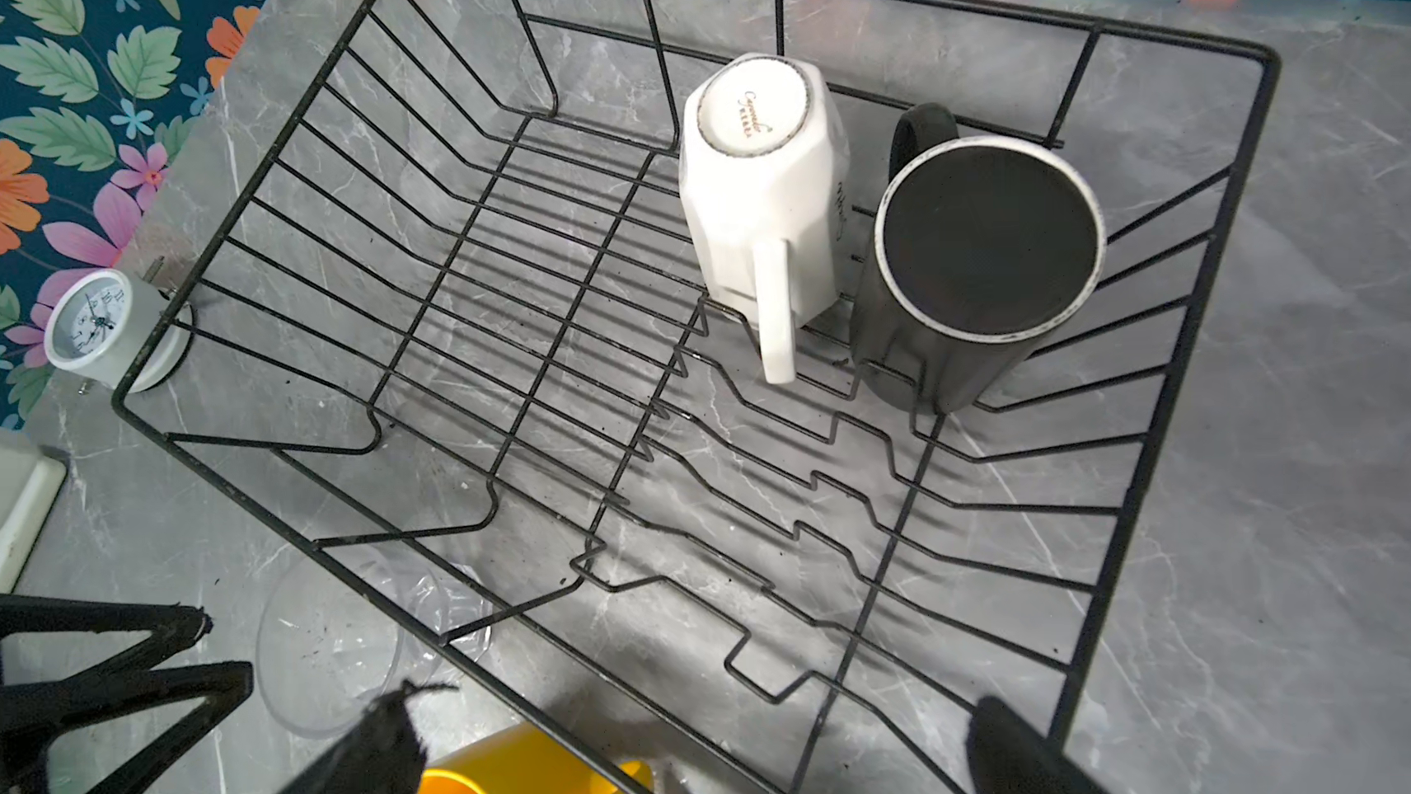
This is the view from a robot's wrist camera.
Hauling the white mug @ (758, 188) over to the black mug @ (981, 247), which side of the white mug @ (758, 188) is the leading side, left or right?
right
In a mirrored, selfie-style preview of this shot, which way from the black mug @ (981, 247) is the white mug @ (758, 188): left or right?
right
